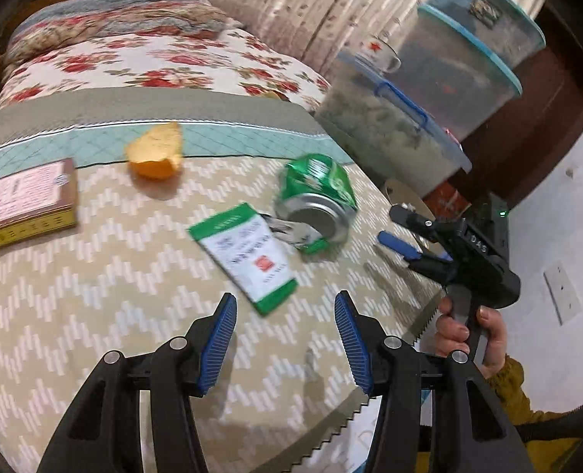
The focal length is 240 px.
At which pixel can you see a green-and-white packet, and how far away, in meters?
(247, 260), 0.186 meters

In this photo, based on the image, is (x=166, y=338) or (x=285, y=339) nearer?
(x=166, y=338)

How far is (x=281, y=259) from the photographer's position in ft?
0.657

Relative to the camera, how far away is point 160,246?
157 millimetres

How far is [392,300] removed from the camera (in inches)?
10.05

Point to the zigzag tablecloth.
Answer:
(100, 291)

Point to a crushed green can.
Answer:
(318, 200)

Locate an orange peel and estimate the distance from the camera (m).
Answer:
(157,152), 0.191 m

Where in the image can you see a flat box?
(27, 198)

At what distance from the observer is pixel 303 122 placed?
0.456 meters

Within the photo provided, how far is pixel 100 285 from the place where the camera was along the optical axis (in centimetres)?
11.6

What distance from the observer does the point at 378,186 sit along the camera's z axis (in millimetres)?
627

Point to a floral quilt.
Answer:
[147,61]

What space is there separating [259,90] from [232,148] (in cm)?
48.8

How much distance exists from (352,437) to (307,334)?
101mm

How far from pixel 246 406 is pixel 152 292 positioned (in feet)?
0.320

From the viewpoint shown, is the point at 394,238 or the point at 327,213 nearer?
the point at 327,213

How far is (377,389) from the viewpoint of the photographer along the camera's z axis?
6.1 cm

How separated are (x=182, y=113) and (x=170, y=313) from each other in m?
0.283

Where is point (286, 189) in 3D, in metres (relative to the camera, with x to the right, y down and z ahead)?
(-0.004, -0.043, 0.214)

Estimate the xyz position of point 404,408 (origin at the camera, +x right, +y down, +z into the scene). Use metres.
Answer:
(0.031, 0.046, 0.045)

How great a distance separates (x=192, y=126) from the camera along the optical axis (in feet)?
0.881

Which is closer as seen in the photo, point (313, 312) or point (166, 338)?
point (166, 338)
